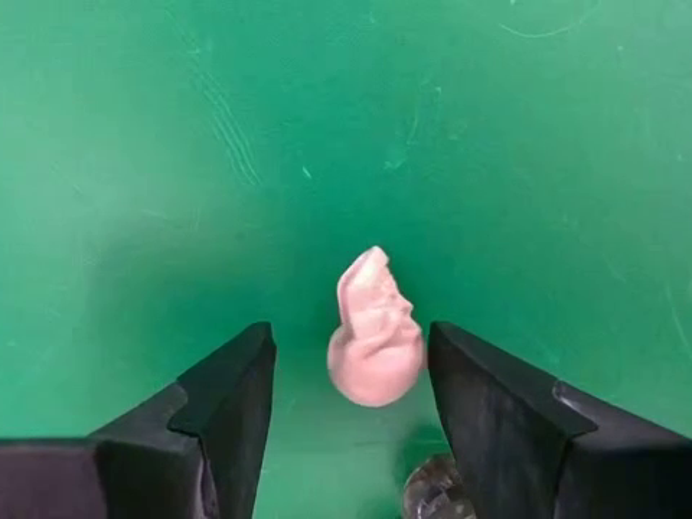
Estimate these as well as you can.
For the cream trinket, the width is 2.2 cm.
The actual length of the cream trinket is close to 3.1 cm.
The camera is separated from the cream trinket by 10.6 cm.
